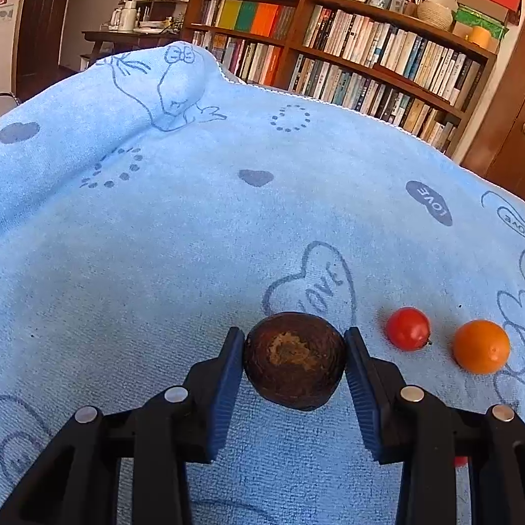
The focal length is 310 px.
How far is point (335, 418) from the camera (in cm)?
13.4
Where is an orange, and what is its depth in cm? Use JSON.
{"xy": [481, 346], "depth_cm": 16.3}
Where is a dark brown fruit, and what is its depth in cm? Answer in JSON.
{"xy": [293, 359], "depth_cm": 10.7}
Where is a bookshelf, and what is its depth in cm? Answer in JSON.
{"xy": [345, 55], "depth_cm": 107.2}
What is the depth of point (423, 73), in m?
0.94
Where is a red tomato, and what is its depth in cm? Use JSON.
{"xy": [407, 328], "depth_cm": 16.7}
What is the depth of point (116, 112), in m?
0.20
